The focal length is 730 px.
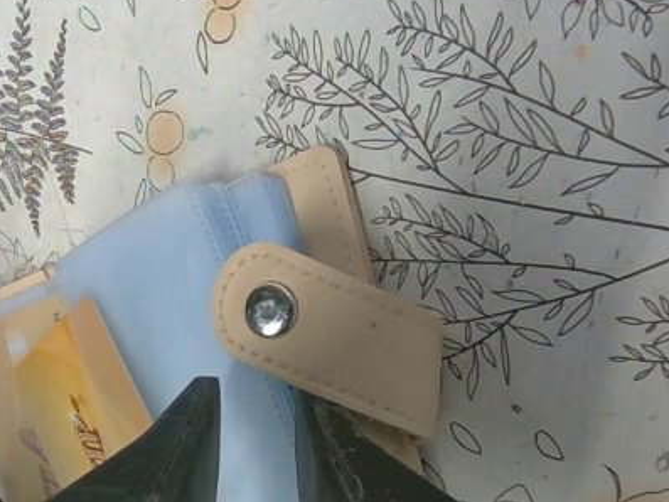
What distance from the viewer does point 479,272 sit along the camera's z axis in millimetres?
137

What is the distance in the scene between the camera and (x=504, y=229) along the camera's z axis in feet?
0.44

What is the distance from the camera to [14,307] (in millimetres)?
207

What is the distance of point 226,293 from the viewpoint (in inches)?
4.97

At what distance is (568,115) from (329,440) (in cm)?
6.7

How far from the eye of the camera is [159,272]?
0.16 m

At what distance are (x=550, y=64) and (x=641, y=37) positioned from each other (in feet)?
0.05

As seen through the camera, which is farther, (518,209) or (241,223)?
(241,223)

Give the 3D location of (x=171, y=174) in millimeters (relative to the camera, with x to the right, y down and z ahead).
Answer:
(-40, -19, 177)

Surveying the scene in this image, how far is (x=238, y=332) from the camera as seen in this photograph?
0.13m

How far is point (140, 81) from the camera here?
181mm

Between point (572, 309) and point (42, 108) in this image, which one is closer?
point (572, 309)

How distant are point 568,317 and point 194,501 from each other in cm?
7.0

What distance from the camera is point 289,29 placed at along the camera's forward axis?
0.513ft

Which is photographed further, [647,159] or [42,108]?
[42,108]

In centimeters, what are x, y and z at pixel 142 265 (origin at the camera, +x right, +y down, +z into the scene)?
(-4.5, 0.3, 16.5)

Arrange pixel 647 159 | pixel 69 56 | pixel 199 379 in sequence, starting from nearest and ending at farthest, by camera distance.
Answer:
pixel 647 159 < pixel 199 379 < pixel 69 56

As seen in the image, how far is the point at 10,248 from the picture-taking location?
0.22m

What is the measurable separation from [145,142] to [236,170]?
31 mm

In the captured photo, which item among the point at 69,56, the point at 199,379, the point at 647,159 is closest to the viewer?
the point at 647,159

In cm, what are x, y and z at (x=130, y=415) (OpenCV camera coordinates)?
(-5.0, 4.0, 17.2)

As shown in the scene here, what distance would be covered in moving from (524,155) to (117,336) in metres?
0.10

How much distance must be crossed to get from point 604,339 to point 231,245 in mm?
75
